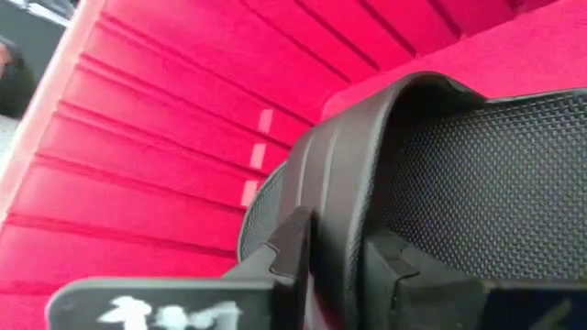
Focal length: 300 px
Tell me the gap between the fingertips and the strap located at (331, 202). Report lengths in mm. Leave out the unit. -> 19
